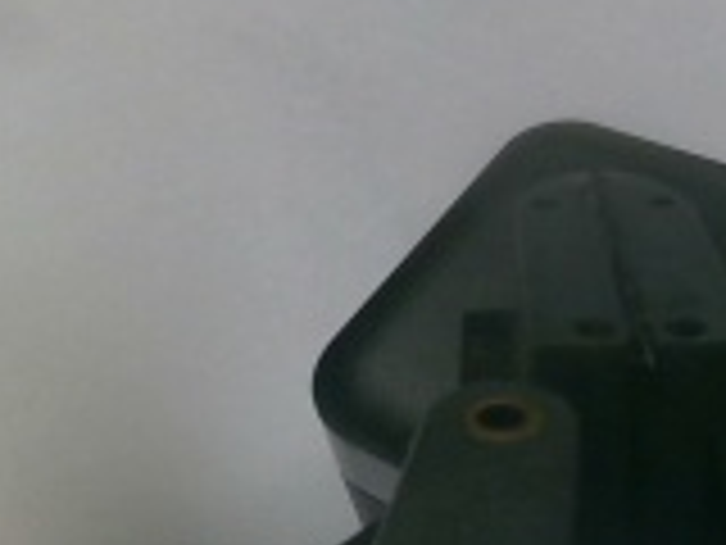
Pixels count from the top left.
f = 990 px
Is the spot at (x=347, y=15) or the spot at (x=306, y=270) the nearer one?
The spot at (x=306, y=270).

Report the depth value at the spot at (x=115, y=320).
~8.5 inches.

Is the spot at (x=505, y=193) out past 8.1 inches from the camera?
No.

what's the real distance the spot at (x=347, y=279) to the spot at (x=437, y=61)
~3.0 inches.

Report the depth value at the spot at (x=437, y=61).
~10.0 inches.

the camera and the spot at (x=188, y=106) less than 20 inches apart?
Yes.

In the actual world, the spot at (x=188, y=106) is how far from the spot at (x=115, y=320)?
~2.8 inches.

